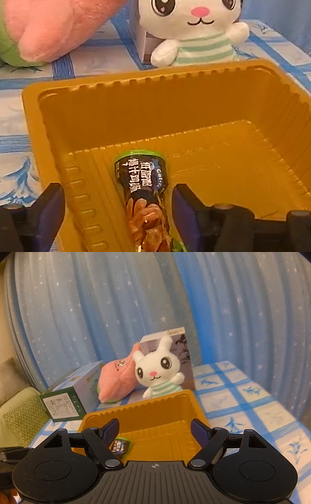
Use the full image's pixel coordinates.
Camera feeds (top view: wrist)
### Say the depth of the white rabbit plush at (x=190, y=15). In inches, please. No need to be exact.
15

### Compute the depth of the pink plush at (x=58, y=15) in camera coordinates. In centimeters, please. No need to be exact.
38

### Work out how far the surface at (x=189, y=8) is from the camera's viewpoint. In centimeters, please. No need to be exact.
37

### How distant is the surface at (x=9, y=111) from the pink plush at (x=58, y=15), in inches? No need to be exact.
5

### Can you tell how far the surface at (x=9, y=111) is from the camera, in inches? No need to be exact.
14

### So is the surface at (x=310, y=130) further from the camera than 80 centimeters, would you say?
no

